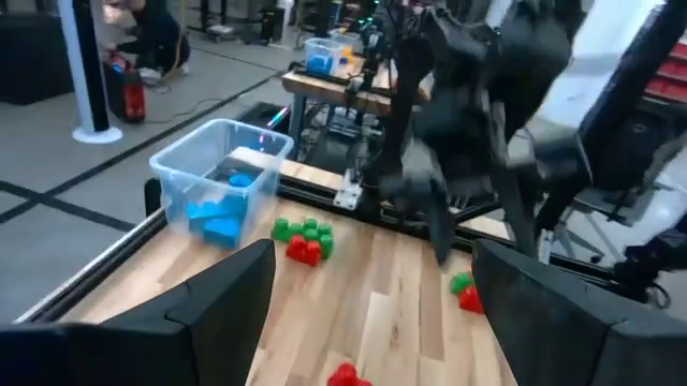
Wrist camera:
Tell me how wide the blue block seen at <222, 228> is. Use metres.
About 0.068 metres
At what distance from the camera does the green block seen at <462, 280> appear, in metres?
About 0.663 metres
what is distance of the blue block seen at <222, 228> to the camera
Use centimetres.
About 63.4 centimetres
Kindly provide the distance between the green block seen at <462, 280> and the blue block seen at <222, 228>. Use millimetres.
About 459 millimetres
